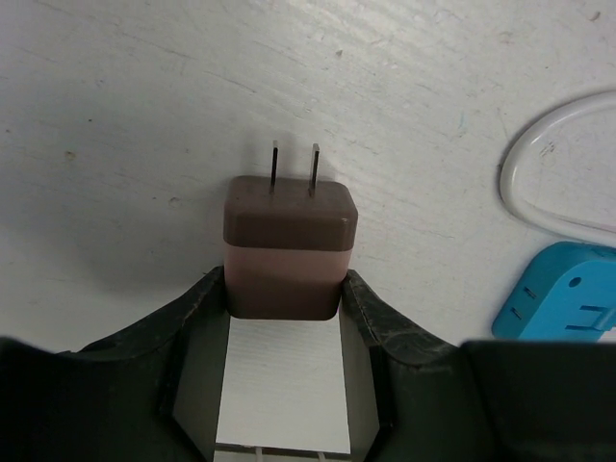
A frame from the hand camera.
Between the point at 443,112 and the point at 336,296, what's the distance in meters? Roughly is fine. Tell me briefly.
The distance is about 0.07 meters.
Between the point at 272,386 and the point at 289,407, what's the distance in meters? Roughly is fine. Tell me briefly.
The distance is about 0.02 meters.
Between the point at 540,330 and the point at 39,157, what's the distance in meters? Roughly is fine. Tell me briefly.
The distance is about 0.22 meters.
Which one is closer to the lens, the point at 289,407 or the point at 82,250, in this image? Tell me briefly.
It looks like the point at 82,250 is nearer.
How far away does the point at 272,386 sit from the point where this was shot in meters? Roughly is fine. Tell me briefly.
Estimated at 0.19 meters.
